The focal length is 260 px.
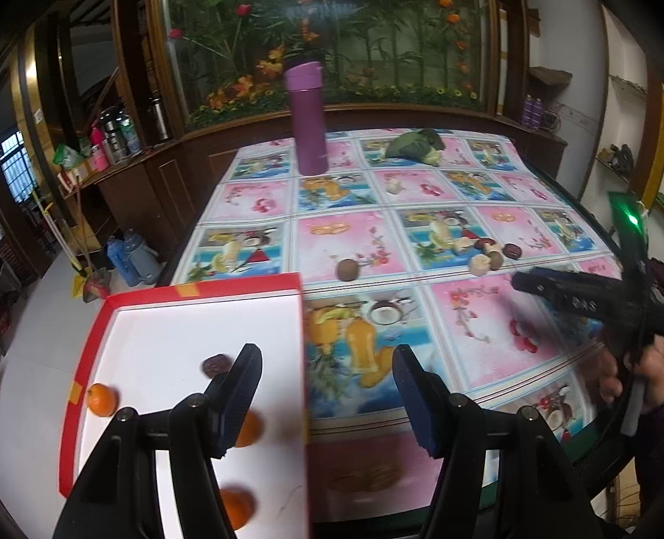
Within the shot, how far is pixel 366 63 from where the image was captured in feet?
3.41

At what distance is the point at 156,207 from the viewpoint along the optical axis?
1.22 metres

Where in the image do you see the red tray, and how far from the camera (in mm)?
(194, 289), 242 mm

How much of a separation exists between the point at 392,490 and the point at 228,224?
38.8 centimetres

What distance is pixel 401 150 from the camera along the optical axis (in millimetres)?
508

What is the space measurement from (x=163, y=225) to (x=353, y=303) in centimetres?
150.0

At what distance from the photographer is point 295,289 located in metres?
0.25

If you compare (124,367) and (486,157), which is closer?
(124,367)

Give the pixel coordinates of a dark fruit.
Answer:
[216, 365]

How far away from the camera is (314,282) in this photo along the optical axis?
28.7cm

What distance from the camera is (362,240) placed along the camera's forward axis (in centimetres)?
33.3

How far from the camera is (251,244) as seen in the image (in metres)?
0.34

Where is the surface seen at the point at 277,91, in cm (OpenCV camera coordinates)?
(-27.2, -91.7, 110.0)

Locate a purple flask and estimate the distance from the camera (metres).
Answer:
[309,119], 0.408 metres

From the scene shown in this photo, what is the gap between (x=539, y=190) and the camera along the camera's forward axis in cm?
44.3

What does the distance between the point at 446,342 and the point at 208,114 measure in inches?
58.17

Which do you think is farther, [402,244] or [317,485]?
[402,244]

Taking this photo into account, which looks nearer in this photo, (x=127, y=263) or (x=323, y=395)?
(x=323, y=395)

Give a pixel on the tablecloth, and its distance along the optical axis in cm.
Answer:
[343,235], 34.2 cm

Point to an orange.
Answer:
[102, 400]

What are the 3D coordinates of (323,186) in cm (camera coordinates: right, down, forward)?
(-1.4, -14.7, 44.8)

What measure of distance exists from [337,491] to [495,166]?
696 mm

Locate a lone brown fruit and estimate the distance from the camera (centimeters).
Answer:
(348,269), 27.6 centimeters
